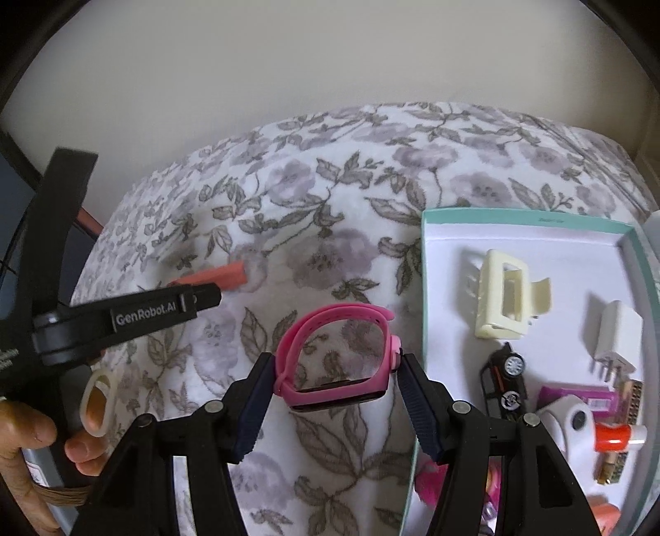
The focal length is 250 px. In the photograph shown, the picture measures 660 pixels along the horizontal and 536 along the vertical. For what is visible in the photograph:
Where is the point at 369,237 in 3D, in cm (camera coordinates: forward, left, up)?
(21.1, -2.9, 4.5)

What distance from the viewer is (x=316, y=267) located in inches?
8.41

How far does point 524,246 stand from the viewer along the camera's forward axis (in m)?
0.16

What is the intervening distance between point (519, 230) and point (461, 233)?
0.05m

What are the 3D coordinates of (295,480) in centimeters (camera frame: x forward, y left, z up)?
(14.3, 2.8, -13.5)

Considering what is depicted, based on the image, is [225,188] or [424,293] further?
[225,188]

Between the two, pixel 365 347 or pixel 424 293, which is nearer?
pixel 424 293

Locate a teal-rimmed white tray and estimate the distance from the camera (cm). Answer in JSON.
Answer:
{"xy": [532, 237], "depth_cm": 16.0}

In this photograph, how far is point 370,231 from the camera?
213mm

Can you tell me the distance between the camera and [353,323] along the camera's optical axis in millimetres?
183

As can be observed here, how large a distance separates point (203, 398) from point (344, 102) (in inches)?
17.51

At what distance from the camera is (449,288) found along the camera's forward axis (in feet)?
0.56

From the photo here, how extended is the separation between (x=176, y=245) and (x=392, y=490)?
36.9 centimetres

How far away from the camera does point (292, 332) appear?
0.12 meters

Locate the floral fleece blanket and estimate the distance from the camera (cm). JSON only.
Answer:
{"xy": [330, 215], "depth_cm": 23.4}

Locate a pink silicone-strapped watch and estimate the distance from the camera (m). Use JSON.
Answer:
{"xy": [336, 355], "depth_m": 0.176}

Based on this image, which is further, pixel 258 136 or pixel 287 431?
pixel 258 136

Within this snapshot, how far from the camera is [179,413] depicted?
191mm

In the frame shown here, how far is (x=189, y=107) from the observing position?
36.6cm

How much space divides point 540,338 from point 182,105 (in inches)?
26.64
